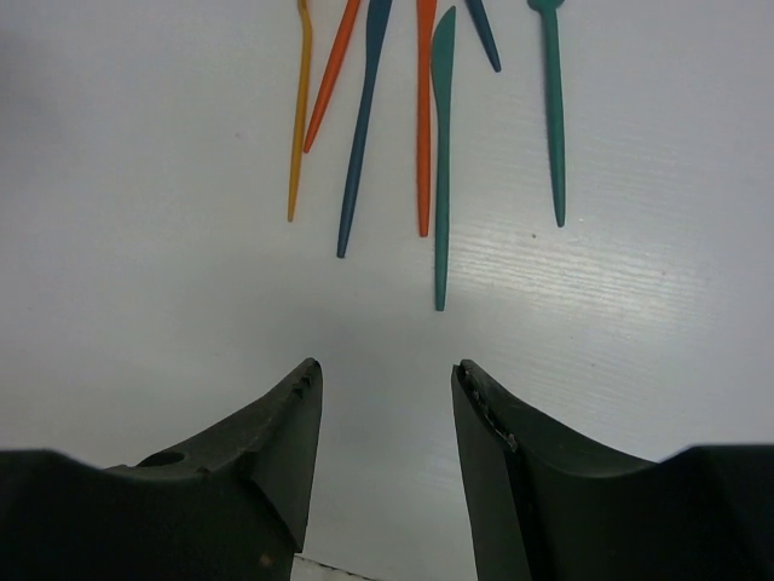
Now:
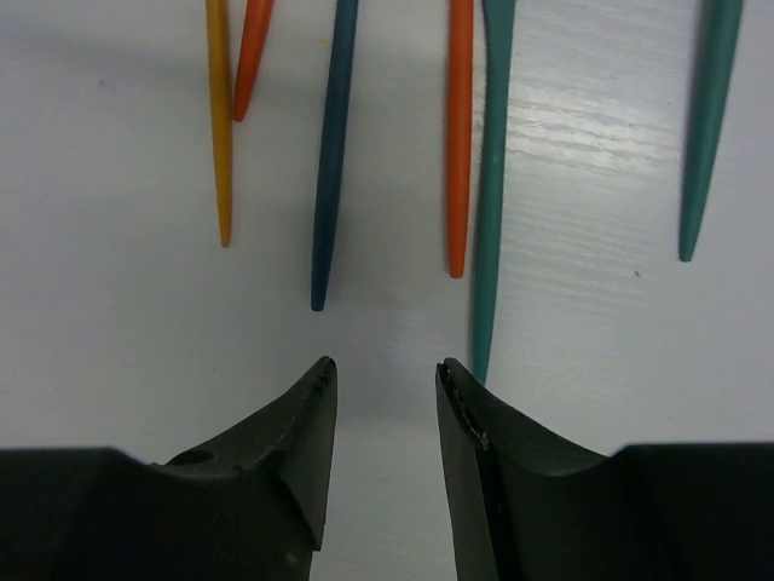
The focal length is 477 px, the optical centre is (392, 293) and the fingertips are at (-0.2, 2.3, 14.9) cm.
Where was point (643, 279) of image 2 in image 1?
[538, 239]
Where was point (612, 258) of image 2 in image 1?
[517, 228]
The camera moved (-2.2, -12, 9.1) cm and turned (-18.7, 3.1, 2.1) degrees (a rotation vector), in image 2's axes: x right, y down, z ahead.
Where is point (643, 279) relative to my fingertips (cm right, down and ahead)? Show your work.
Same point in image 1: (538, 239)
Lens distortion: small
Corrected for the turn = (538, 239) rotated by (18.7, -3.1, -2.1) degrees = (518, 66)
Disparity in y = 66 - 279 = -213 px
Pixels from centre = 66 - 293 = -227 px
Depth = (focal length × move down - pixels from centre × move ahead) / disparity = (477 × (-12) - (-227) × 9.1) / (-213) = (-5724 - (-2065.7)) / (-213) = -3658.3 / (-213) = 17.2 cm
Right of the camera = (x - centre x) × depth / focal length = (643 - 392) × 17.2 / 477 = 9.1 cm
Down from the camera = (y - centre y) × depth / focal length = (279 - 293) × 17.2 / 477 = -0.5 cm
From the fingertips = (right, down, depth) - fingertips = (9.1, -0.5, 17.2) - (-0.2, 2.3, 14.9) = (9.3, -2.8, 2.3) cm
Between the fingers? no
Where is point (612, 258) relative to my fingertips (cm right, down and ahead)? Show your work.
Same point in image 1: (517, 228)
Lens distortion: small
Corrected for the turn = (517, 228) rotated by (18.7, -3.1, -2.1) degrees = (496, 53)
Disparity in y = 53 - 258 = -205 px
Pixels from centre = 53 - 293 = -240 px
Depth = (focal length × move down - pixels from centre × move ahead) / disparity = (477 × (-12) - (-240) × 9.1) / (-205) = (-5724 - (-2184)) / (-205) = -3540 / (-205) = 17.3 cm
Right of the camera = (x - centre x) × depth / focal length = (612 - 392) × 17.3 / 477 = 8.0 cm
Down from the camera = (y - centre y) × depth / focal length = (258 - 293) × 17.3 / 477 = -1.3 cm
From the fingertips = (right, down, depth) - fingertips = (8.0, -1.3, 17.3) - (-0.2, 2.3, 14.9) = (8.2, -3.6, 2.4) cm
Between the fingers? no
